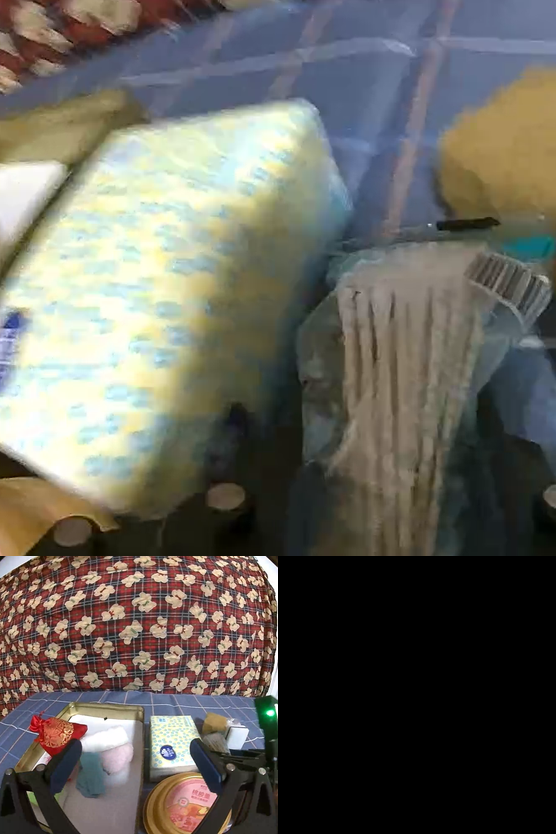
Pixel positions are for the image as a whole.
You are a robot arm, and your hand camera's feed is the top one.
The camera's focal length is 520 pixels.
Of the two, the spot at pixel (314, 62) and the spot at pixel (32, 239), which is closest to the camera?
the spot at pixel (32, 239)

200 mm — is the spot at pixel (237, 88) closer than that to the camera? (yes/no)
no

Pick the nearer of the spot at pixel (215, 159) and the spot at pixel (130, 32).
the spot at pixel (215, 159)

What is the depth value of the spot at pixel (264, 392)?
~143 mm

Could you estimate how far the spot at pixel (141, 352) is from the camera?
~116 mm

